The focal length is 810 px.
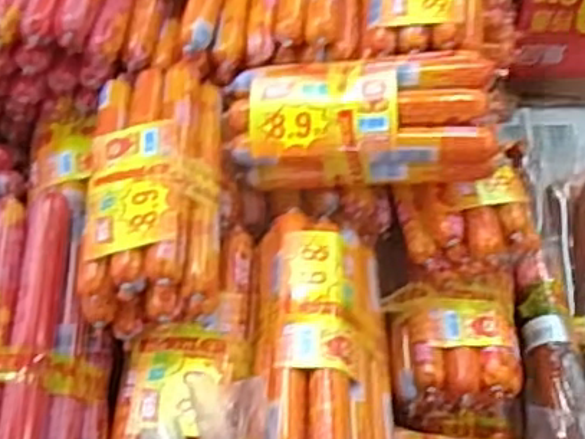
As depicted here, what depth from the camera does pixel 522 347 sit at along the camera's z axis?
1.756 ft

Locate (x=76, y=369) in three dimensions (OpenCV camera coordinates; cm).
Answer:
(-11.5, 7.9, 43.3)

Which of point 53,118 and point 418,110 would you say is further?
point 53,118

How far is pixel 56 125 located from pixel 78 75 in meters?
0.039

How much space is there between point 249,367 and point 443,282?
0.143 metres

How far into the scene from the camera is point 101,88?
1.684ft

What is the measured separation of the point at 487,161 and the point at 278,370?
0.176 metres

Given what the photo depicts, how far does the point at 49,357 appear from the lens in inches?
16.69

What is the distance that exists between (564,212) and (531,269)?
9.9 centimetres

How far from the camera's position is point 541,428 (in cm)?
51.3

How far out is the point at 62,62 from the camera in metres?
0.512

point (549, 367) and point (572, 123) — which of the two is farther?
point (572, 123)

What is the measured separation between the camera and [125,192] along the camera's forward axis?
1.448 ft

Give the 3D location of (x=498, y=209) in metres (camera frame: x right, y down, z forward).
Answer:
(0.126, -0.006, 0.498)

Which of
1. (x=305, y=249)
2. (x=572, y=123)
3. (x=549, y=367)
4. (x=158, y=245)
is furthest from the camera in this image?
(x=572, y=123)

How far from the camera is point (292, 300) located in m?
0.443

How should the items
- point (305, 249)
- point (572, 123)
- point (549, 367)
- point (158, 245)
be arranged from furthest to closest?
point (572, 123) > point (549, 367) > point (305, 249) > point (158, 245)

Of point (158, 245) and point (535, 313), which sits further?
point (535, 313)

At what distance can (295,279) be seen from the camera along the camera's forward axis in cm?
45.1

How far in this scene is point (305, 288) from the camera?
0.447 meters

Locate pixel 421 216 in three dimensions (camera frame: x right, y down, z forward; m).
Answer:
(0.081, -0.002, 0.509)

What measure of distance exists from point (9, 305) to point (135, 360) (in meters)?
0.073

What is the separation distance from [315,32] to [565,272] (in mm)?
266
